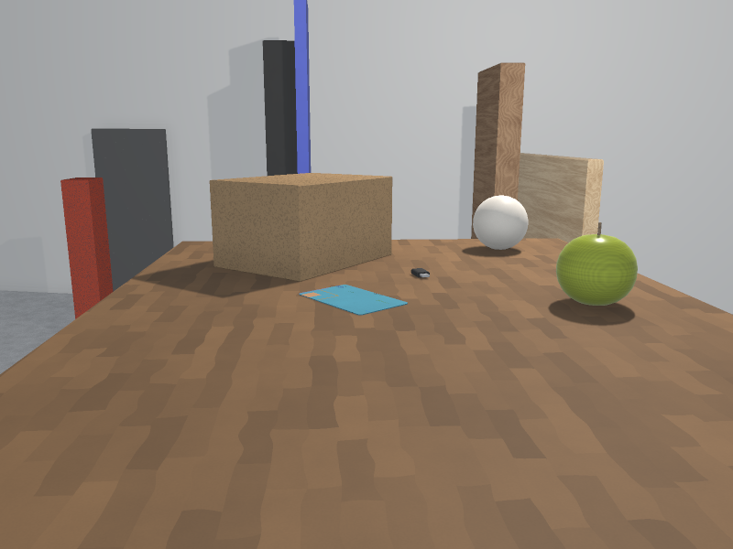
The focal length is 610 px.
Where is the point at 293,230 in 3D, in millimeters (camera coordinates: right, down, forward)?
(-69, -42, 577)

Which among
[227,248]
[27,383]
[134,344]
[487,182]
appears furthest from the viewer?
[487,182]

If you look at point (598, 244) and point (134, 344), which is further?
point (598, 244)

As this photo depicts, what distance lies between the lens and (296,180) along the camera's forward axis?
624 millimetres

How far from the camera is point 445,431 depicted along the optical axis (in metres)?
0.288

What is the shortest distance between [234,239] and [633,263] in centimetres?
37.7

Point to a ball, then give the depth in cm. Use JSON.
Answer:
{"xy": [500, 222], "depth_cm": 71.8}

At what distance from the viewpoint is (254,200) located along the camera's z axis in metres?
0.599

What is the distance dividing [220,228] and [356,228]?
0.470 ft

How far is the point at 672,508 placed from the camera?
0.752 ft

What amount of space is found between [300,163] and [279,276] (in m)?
1.999

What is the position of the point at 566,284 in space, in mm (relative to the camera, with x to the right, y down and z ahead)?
(163, 8, 495)

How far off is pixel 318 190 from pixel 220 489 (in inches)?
15.22

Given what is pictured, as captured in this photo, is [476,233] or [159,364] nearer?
[159,364]

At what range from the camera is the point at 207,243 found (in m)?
0.790

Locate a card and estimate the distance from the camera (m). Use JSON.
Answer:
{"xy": [353, 299], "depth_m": 0.518}

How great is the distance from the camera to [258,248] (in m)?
0.607

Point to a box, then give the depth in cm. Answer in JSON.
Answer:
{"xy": [300, 223], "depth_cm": 57.4}

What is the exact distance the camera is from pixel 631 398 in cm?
32.5

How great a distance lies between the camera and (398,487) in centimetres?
24.2
